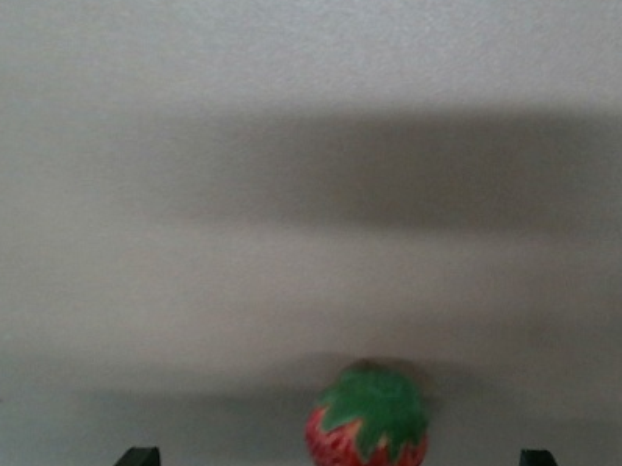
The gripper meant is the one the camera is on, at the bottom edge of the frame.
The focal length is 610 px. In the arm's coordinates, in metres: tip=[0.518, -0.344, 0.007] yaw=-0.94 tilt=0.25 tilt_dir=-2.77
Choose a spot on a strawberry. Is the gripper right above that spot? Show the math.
Strawberry: pixel (366, 429)
Spot straight below the gripper: (341, 462)
Gap right in the picture ≈ 0.008 m
Gap up in the picture ≈ 0.018 m
Picture right, in the arm's axes = (cos(yaw), sin(yaw)) = (cos(-0.94), sin(-0.94)) = (0.590, -0.808)
Picture up, in the arm's axes = (-sin(yaw), cos(yaw)) = (0.808, 0.590)
Move = gap right * picture right + gap up * picture up = 0.008 * (0.590, -0.808) + 0.018 * (0.808, 0.590) = (0.019, 0.004) m
Goal = tip + move = (0.518, -0.344) + (0.019, 0.004) = (0.537, -0.340) m
Length of the move = sqrt(0.019^2 + 0.004^2) = 0.019 m
Lined up (within 0.02 m)? 0.019 < 0.02, so yes
